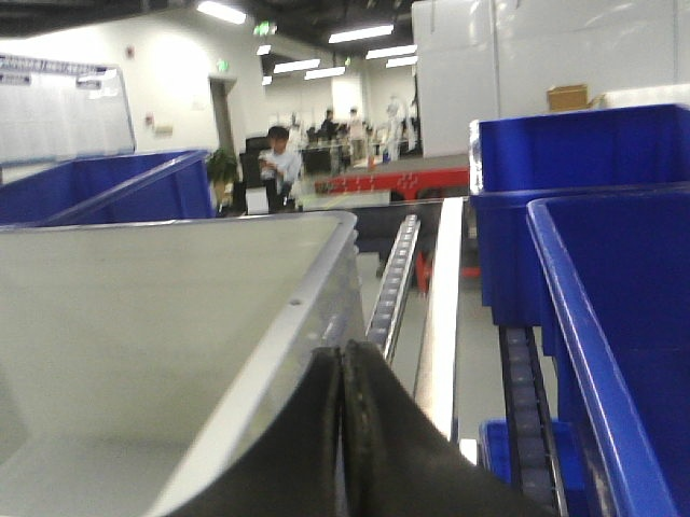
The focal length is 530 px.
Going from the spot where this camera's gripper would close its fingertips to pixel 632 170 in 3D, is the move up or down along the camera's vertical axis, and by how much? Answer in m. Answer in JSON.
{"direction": "up", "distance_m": 0.148}

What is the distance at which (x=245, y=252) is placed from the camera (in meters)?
0.409

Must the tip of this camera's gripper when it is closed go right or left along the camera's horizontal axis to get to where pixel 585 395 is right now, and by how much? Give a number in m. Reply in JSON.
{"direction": "right", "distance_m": 0.122}

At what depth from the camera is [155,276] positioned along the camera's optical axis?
43.6cm

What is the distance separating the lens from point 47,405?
0.521 meters

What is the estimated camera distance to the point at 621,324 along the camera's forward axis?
0.530m

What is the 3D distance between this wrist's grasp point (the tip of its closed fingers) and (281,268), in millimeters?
291

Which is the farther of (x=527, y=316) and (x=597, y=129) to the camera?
(x=597, y=129)

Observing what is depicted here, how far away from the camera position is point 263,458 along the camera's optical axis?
0.242ft

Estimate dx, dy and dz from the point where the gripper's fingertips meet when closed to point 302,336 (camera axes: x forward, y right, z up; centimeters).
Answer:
(13.2, -2.0, -1.5)

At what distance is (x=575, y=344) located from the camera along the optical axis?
0.308m

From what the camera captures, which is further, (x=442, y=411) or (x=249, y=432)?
(x=442, y=411)

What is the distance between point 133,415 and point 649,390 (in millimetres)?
486

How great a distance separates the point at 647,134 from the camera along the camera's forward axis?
89.6cm

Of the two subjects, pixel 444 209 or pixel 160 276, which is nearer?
pixel 160 276

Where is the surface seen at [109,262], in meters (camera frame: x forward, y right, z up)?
(0.442, -0.194, -0.018)

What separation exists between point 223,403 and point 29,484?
1.336 feet

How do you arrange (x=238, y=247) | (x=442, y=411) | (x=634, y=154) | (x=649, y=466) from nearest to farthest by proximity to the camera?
(x=649, y=466) → (x=238, y=247) → (x=442, y=411) → (x=634, y=154)

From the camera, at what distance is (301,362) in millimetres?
252

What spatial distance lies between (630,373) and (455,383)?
0.569 feet

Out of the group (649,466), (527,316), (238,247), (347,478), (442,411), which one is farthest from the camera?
(527,316)

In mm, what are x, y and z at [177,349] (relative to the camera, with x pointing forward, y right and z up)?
(460, -144, -93)

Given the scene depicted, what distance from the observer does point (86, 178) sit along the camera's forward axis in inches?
45.66

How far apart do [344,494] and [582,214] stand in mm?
494

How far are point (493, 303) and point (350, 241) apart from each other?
1.117 feet

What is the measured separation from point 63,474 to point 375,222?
0.713 meters

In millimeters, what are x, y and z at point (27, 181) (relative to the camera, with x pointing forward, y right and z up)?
(1035, -610, 114)
